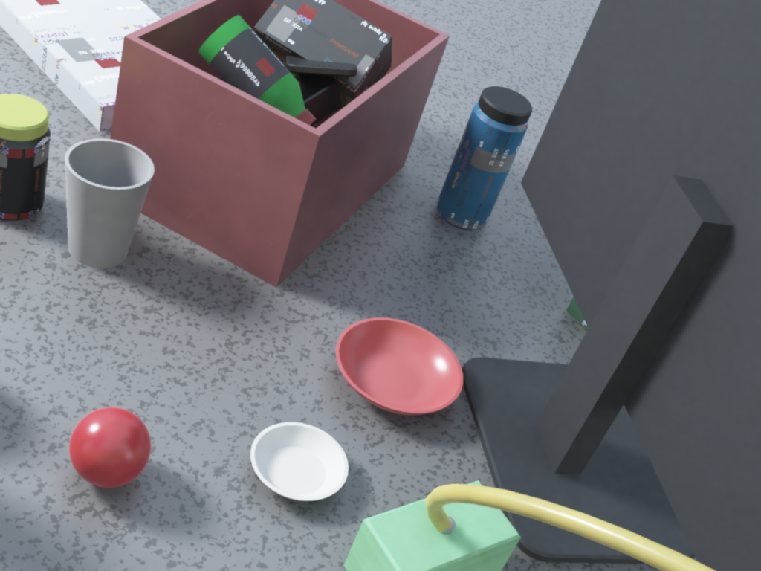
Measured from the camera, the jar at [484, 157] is 106.5 cm away.
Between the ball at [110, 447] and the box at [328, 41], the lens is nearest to the ball.
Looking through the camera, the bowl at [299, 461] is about 80.3 cm away.
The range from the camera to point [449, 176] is 110.6 cm.
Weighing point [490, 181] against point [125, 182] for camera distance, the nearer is point [125, 182].
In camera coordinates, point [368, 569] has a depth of 71.4 cm.
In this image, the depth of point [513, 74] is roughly 147.4 cm.
